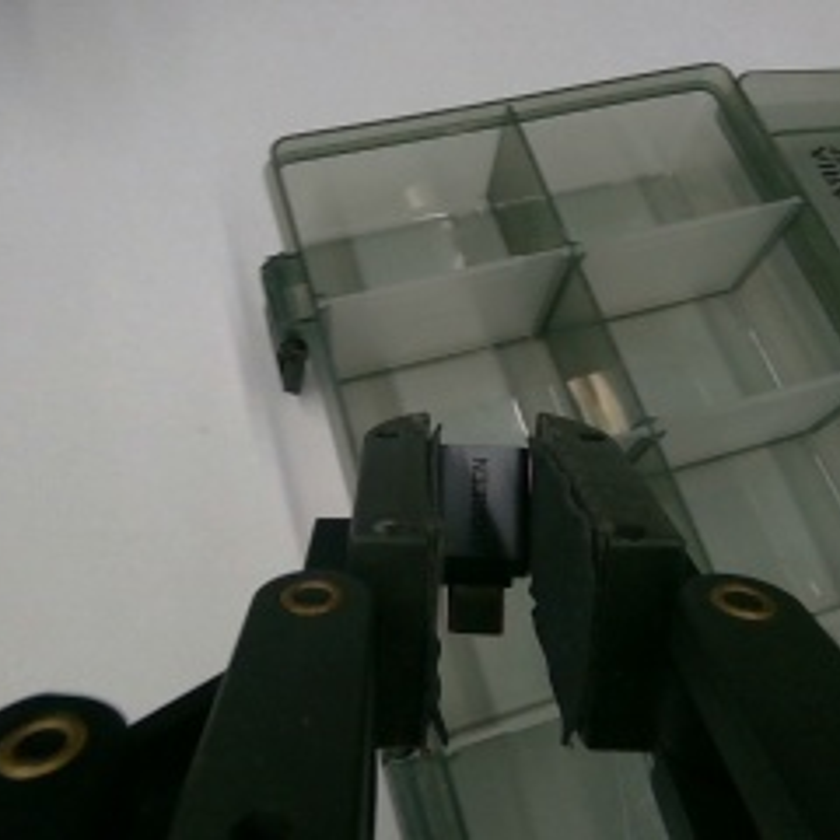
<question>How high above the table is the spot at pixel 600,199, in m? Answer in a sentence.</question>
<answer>Measured up from the table, the spot at pixel 600,199 is at 0.000 m.</answer>
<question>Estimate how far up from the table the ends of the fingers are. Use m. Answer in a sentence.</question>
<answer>The fingertips are 0.086 m off the table.</answer>
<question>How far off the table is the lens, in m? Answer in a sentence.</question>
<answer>The camera is 0.192 m above the table.</answer>
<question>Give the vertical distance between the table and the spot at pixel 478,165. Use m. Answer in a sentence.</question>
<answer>The spot at pixel 478,165 is 0.024 m above the table.</answer>
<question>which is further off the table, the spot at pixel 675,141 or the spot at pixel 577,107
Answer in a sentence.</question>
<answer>The one that's higher is the spot at pixel 577,107.</answer>
